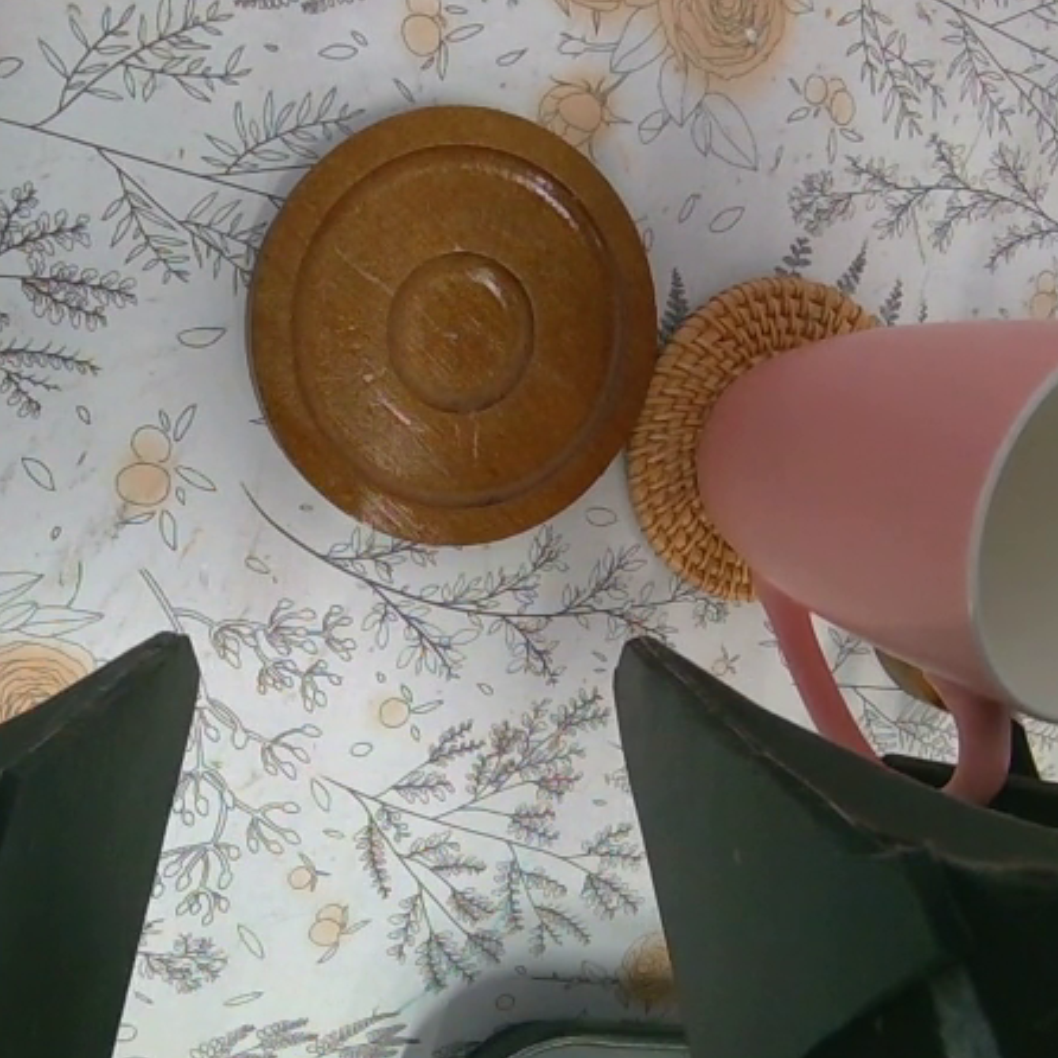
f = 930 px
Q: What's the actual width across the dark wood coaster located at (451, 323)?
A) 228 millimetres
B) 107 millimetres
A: B
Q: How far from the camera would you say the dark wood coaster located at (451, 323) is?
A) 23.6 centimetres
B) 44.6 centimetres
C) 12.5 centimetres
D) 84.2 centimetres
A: A
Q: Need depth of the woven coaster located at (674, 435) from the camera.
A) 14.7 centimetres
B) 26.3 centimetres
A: B
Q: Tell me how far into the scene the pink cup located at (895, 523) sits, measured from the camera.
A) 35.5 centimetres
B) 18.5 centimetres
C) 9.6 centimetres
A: B
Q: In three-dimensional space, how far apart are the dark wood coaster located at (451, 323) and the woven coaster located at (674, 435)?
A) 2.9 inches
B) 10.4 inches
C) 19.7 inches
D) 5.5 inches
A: A
